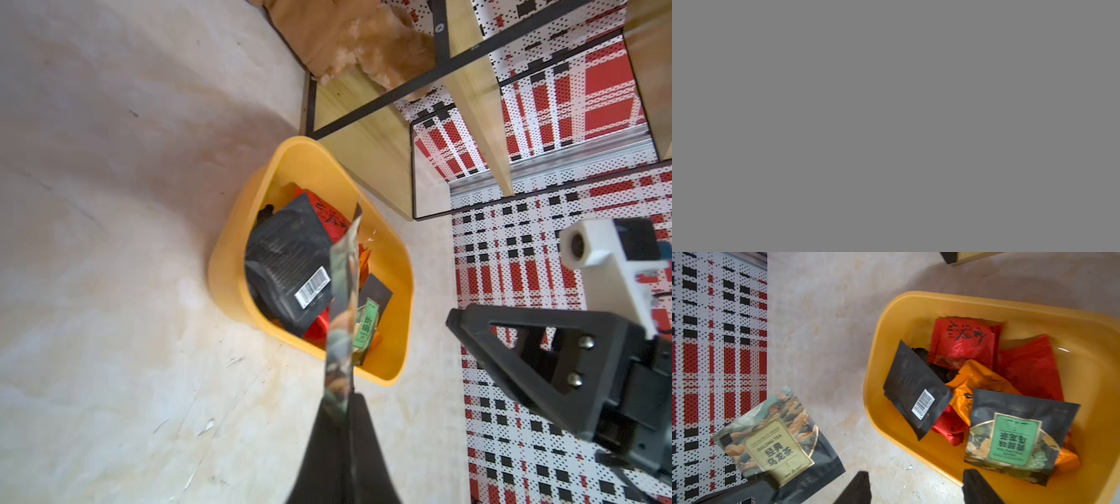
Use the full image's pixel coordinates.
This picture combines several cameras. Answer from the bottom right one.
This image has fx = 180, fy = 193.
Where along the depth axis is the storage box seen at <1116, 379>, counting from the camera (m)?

Approximately 0.159 meters

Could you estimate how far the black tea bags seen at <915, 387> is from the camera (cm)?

Approximately 21.7 centimeters

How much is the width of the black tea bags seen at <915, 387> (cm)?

Approximately 9.2 centimeters

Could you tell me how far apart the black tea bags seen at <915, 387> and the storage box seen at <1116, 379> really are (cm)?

Approximately 18.6 centimeters

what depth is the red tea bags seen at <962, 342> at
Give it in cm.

Approximately 20.9 centimeters

